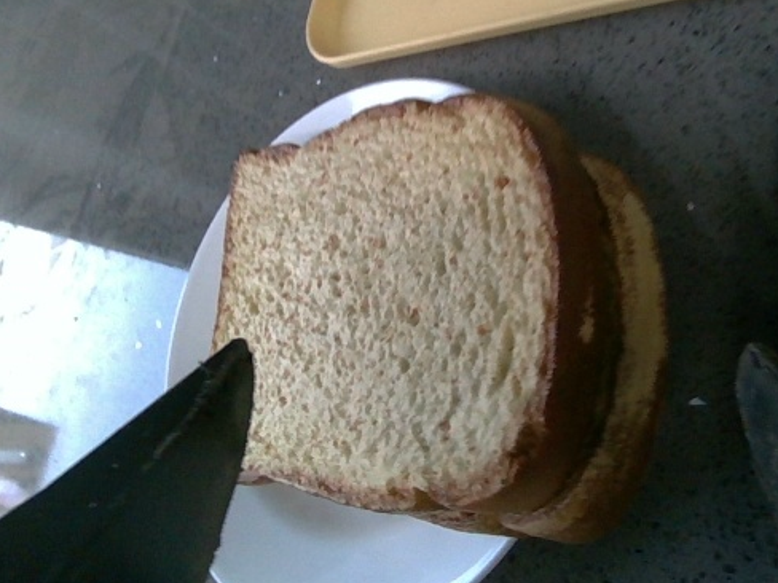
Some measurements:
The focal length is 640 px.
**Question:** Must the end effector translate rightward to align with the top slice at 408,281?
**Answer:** No

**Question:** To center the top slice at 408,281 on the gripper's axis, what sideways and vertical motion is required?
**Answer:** Left: 1.7 cm and down: 2.6 cm

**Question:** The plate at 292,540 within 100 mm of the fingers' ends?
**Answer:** No

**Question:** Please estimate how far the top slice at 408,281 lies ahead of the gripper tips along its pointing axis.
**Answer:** 5.8 cm

